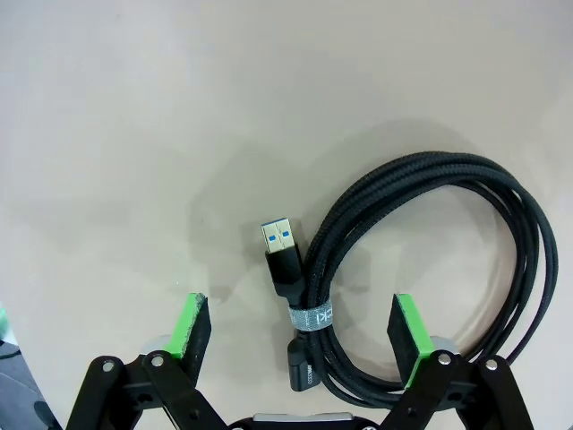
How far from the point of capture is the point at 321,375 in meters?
0.15

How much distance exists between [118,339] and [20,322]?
0.295 feet

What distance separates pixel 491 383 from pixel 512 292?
110 millimetres

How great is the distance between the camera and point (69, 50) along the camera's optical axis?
12.3 cm

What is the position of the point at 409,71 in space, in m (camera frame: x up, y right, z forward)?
(0.071, 0.056, 0.132)

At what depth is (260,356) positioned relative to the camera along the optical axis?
172 mm

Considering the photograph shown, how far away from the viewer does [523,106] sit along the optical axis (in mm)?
135

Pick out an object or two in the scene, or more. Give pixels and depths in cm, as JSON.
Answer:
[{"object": "strapped black braided USB coil", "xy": [422, 268], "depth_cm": 15.9}]

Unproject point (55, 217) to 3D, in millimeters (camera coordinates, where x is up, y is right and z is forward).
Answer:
(4, -129, 147)

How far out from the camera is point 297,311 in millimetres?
141

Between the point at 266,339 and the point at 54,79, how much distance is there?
0.602ft

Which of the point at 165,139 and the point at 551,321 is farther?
the point at 551,321

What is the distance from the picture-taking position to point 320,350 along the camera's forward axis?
0.494 feet

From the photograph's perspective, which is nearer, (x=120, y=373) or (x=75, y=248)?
(x=120, y=373)

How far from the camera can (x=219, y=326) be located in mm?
166

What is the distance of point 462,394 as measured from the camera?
8.6cm

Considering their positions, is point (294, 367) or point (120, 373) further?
point (294, 367)

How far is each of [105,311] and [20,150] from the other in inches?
4.21
